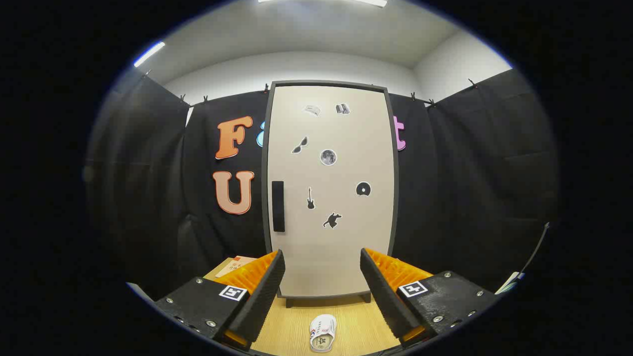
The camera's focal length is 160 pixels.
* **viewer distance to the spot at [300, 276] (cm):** 39.0
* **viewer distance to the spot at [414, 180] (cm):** 102.8
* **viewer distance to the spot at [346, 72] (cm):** 108.8
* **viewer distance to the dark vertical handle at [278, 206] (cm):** 38.0
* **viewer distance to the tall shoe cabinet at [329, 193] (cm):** 40.9
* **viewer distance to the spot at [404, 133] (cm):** 105.6
